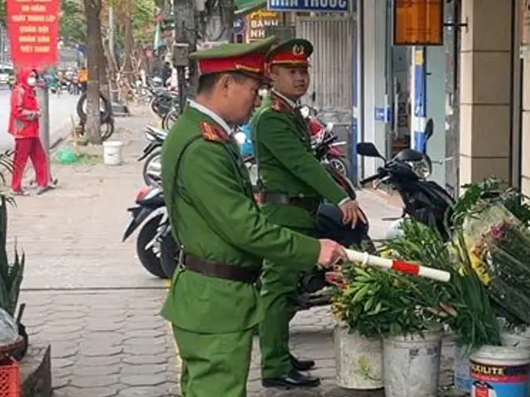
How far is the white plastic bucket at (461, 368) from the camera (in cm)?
639.8
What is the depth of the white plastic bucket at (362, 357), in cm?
645.3
